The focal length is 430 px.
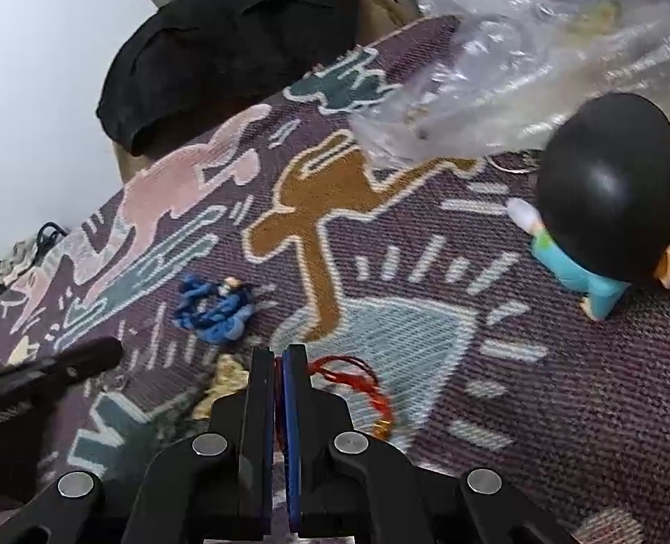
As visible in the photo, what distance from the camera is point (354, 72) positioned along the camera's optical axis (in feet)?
1.29

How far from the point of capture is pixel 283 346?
0.787ft

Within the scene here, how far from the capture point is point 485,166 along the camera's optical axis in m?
0.25

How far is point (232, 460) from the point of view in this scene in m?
0.08

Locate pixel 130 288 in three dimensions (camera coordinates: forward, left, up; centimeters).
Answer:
(36.4, 18.7, -1.7)

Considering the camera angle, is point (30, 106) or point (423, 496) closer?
point (423, 496)

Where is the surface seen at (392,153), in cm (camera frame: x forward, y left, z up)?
(23.9, -3.4, 6.7)

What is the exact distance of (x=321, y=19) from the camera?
1.643 ft

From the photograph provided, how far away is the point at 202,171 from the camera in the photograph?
437mm

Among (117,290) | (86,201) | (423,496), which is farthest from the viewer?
(86,201)

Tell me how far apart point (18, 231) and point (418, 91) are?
2.14m

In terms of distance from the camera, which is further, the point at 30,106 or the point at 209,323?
the point at 30,106

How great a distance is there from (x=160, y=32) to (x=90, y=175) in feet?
4.44

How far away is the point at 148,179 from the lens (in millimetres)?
450

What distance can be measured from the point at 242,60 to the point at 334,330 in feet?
1.61

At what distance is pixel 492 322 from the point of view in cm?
18.8

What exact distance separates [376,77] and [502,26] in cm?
21.4
